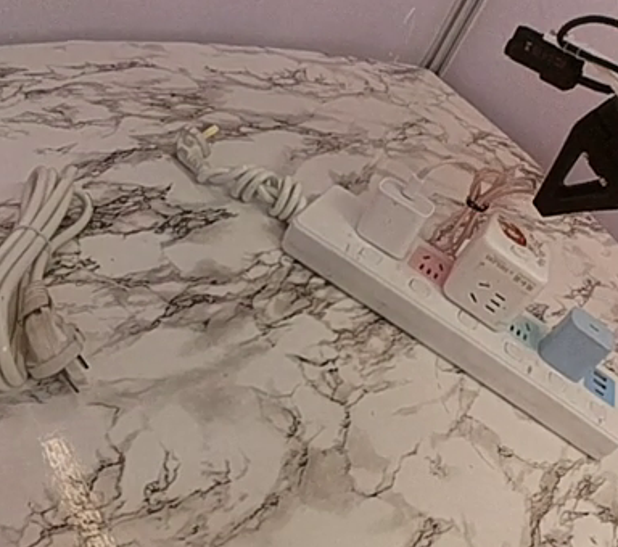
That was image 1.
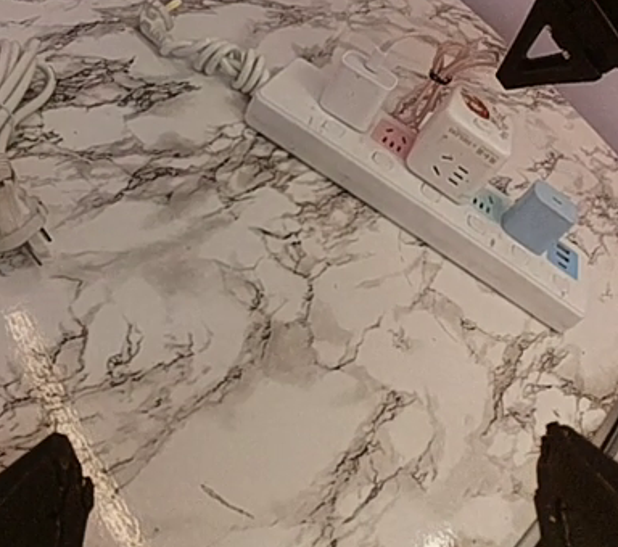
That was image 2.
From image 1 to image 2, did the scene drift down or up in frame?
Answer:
up
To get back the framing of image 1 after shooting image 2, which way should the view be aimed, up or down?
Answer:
up
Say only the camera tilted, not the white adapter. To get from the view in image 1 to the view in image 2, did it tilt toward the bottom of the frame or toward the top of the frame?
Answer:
toward the bottom of the frame
